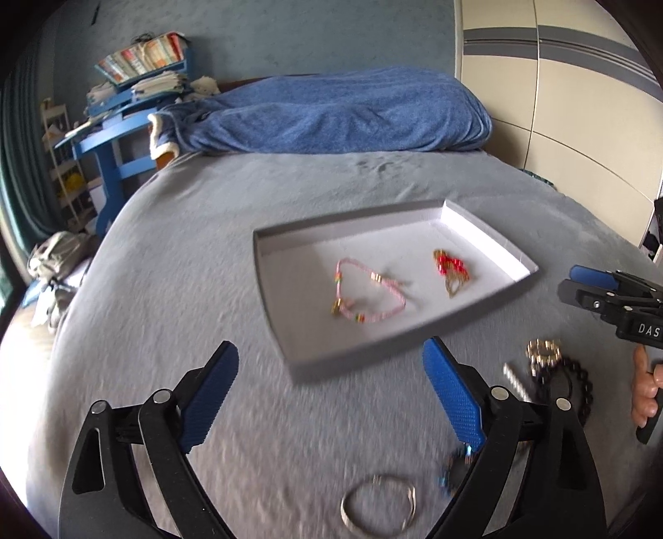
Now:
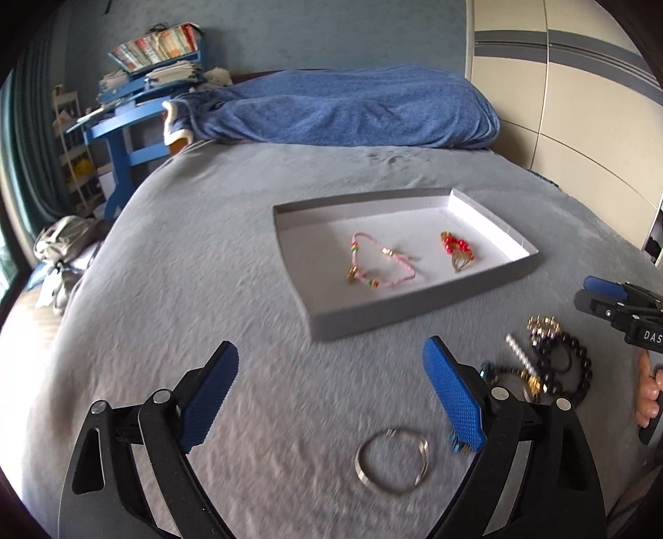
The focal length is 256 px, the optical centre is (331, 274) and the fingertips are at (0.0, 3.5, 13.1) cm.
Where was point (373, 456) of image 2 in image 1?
[359, 503]
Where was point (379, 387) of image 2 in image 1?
[366, 432]
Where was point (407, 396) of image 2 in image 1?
[395, 440]
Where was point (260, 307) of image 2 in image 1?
[242, 345]
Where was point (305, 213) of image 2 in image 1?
[289, 236]
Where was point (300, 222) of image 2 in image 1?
[284, 245]
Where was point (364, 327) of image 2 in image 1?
[350, 366]
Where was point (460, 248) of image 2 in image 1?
[455, 268]
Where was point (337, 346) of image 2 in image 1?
[321, 389]
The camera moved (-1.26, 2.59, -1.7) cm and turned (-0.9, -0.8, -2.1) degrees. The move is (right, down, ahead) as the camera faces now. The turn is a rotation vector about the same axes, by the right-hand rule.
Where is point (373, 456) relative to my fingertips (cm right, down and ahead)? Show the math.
In image 1: (359, 503)
Lens distortion: too large to triangulate
Depth ≈ 12.8 cm
Right of the camera ≈ 2.6 cm
Down from the camera ≈ 11.4 cm
Offset = (right, down, depth) - fingertips = (2.6, 11.4, 12.8) - (0.0, 3.5, 13.1) = (2.6, 7.9, -0.3) cm
Would the fingertips close on that exact spot? no
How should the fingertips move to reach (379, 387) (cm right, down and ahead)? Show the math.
In image 1: (366, 432)
Lens distortion: too large to triangulate
Depth ≈ 16.7 cm
Right of the camera ≈ 3.4 cm
Down from the camera ≈ 8.1 cm
Offset = (right, down, depth) - fingertips = (3.4, 8.1, 16.7) - (0.0, 3.5, 13.1) = (3.4, 4.6, 3.6) cm
Would the fingertips close on that exact spot? no
